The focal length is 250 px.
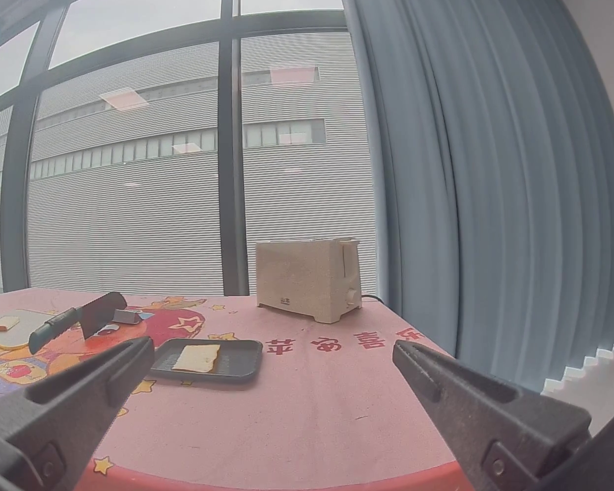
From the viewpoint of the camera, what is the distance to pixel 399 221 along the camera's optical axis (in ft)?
2.873

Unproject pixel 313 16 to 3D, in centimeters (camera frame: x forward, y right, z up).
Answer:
(97.8, 6.7, 112.1)

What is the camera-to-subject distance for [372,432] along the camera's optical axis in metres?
0.208

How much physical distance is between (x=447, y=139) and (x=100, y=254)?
168.5 cm

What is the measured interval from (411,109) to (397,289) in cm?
62.8

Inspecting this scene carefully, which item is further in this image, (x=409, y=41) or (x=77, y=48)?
(x=77, y=48)

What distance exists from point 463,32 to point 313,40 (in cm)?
71.5

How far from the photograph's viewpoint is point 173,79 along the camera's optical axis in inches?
40.84

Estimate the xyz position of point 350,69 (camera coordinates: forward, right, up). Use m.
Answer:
(1.020, 0.221, 0.802)

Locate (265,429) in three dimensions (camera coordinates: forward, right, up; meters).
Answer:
(0.214, -0.035, -0.175)

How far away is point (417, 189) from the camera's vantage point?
81.5 centimetres

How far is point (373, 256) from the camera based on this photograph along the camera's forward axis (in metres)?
1.080

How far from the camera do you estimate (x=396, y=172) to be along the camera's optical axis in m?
0.862

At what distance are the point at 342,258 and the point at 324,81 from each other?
92.5cm

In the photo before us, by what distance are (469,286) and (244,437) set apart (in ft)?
3.215

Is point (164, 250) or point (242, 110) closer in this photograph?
point (242, 110)

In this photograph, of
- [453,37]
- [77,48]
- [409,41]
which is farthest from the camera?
[77,48]

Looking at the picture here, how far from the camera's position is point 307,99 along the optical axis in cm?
103.2

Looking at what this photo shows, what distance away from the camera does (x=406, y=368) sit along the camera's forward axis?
0.322ft

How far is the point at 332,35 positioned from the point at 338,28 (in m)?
0.056

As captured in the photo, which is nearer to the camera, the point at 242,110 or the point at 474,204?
the point at 474,204

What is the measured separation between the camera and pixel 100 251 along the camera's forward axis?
1.084m

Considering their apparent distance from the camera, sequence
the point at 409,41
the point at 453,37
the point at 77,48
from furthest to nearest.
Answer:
the point at 77,48 > the point at 453,37 > the point at 409,41
